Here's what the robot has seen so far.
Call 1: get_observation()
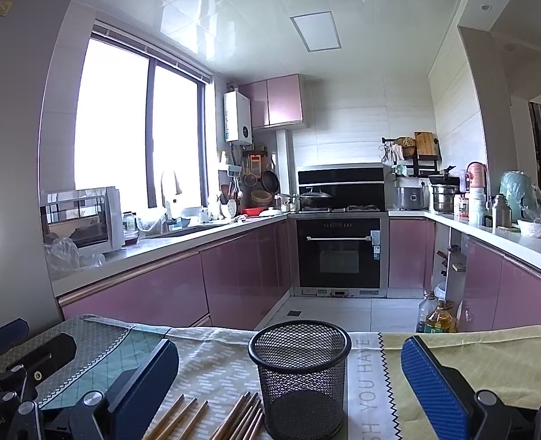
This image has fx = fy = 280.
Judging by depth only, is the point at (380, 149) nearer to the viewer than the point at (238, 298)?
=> no
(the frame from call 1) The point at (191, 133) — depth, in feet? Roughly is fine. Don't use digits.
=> eight feet
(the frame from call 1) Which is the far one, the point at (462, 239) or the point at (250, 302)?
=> the point at (250, 302)
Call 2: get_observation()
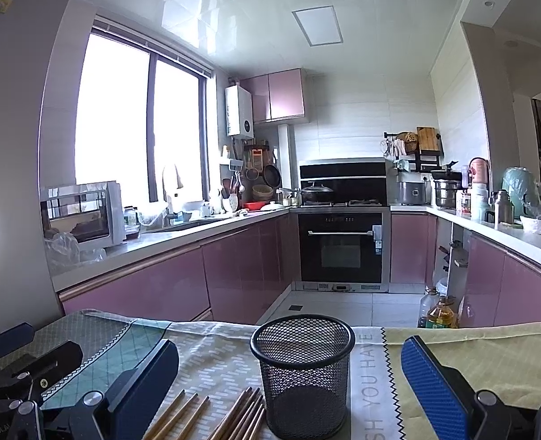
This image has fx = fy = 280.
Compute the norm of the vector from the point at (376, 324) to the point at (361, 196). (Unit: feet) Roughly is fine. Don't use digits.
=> four feet
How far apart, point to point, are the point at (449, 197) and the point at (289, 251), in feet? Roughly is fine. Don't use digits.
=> five feet
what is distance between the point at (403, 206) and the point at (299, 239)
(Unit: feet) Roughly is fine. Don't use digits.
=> three feet
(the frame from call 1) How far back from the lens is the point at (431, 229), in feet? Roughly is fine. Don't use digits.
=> six feet
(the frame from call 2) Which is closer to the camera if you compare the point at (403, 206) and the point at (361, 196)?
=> the point at (403, 206)
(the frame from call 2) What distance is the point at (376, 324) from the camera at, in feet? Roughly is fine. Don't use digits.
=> six feet
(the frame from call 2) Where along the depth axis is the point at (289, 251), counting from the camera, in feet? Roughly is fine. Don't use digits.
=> eight feet
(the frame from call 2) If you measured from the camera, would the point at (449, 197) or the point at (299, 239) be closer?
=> the point at (449, 197)
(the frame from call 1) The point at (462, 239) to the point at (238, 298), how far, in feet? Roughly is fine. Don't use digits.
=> four feet
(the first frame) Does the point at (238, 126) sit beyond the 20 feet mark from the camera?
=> no
